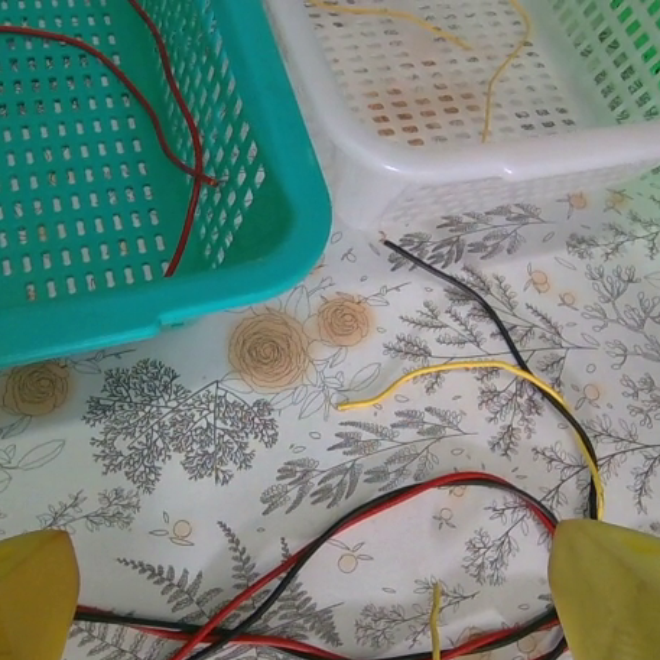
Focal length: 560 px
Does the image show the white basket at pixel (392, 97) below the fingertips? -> No
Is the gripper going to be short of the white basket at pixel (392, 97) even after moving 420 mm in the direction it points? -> No
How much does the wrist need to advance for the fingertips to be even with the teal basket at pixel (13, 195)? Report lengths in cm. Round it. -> 21 cm
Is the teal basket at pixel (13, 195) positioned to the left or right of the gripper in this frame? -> Left
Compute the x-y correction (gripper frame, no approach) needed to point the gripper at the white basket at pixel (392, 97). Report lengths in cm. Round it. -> Right: 5 cm; up: 6 cm
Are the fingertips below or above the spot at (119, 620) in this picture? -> Above
